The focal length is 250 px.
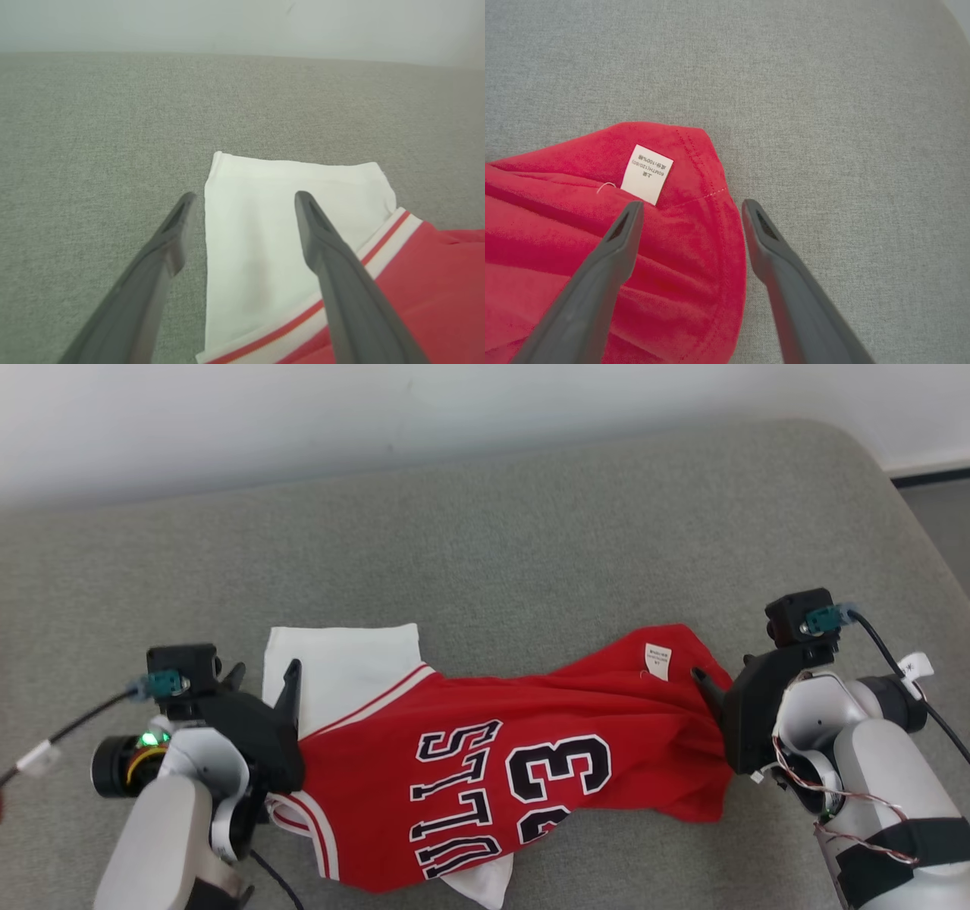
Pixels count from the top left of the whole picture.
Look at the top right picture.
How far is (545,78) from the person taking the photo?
0.589ft

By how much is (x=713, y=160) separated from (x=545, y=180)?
0.11 metres

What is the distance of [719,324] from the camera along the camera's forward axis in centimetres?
14.1

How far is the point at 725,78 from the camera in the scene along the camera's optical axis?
204 mm

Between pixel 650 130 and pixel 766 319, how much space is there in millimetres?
141

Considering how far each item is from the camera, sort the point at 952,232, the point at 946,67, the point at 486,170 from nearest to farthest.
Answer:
the point at 486,170
the point at 952,232
the point at 946,67

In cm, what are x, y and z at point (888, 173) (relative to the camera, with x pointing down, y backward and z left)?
(-0.6, -20.0, -12.1)

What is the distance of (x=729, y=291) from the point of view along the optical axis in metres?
0.15

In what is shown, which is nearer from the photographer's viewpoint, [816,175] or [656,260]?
[656,260]

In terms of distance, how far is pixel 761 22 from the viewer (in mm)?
238

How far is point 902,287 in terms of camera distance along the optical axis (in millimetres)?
173

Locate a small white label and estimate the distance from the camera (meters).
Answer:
[647, 174], 0.155 meters

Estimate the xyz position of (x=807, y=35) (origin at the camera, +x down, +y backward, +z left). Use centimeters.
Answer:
(-13.3, -24.0, -7.2)

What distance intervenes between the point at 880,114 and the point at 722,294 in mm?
192

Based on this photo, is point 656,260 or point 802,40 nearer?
point 656,260

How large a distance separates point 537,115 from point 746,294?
0.631ft

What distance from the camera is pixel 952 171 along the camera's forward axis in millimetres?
213

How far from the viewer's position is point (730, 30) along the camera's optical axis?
0.744ft
